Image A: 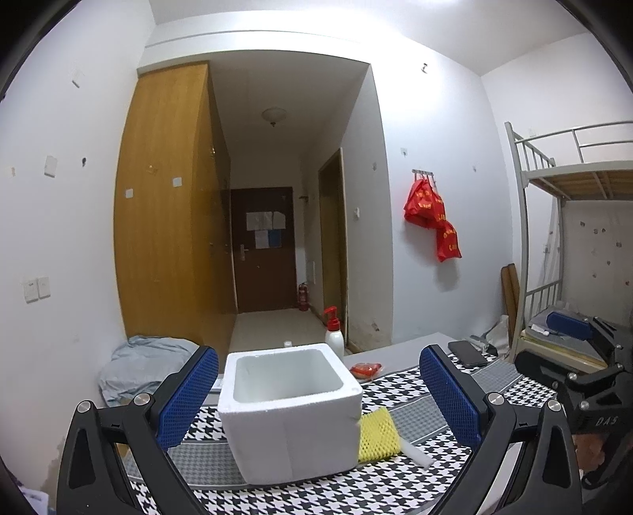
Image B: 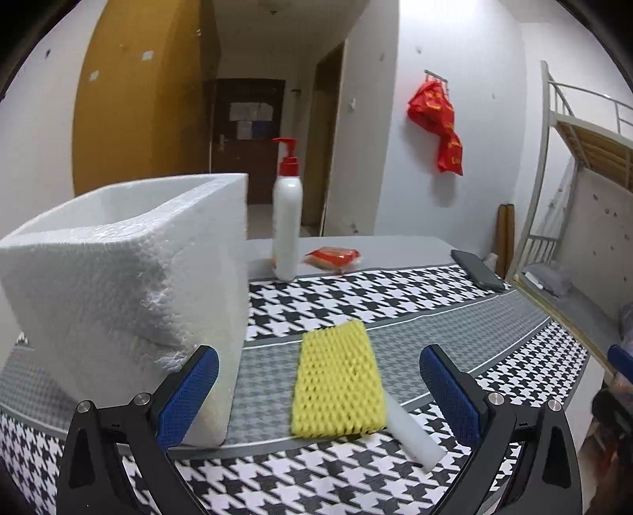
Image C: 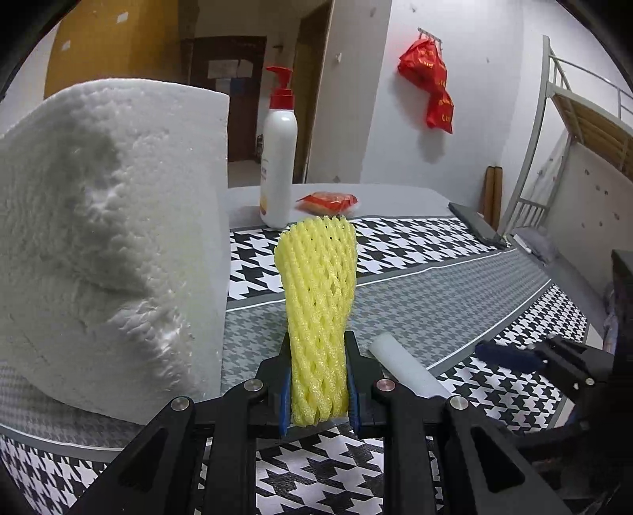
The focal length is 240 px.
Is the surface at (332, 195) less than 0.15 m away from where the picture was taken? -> no
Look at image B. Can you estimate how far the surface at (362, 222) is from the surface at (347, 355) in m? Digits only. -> 1.44
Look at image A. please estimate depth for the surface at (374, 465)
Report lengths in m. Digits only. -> 0.29
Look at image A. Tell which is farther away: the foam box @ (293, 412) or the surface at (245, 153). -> surface at (245, 153)
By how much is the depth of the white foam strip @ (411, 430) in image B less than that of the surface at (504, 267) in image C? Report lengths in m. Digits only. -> 0.16
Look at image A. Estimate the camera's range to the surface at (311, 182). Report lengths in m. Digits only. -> 3.35
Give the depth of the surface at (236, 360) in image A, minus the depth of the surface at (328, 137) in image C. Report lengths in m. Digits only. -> -1.21
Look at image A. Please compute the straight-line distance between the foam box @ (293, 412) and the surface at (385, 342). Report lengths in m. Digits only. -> 1.61
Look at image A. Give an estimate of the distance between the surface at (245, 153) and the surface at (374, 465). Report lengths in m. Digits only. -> 4.08
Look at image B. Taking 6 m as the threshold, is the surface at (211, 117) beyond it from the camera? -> no
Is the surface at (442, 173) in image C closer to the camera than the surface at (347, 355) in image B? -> no
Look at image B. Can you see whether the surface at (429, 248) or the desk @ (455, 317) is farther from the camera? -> surface at (429, 248)
